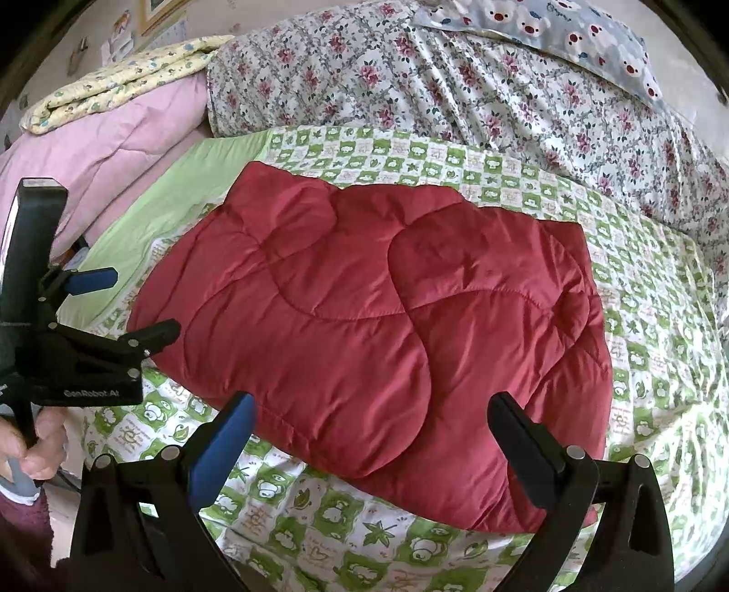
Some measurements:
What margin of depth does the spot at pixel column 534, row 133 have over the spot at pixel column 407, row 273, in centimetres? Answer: It's 19.0 cm deeper.
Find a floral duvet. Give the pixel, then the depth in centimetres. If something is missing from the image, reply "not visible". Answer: column 479, row 86, 38.7 cm
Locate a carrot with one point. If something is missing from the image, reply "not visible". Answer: not visible
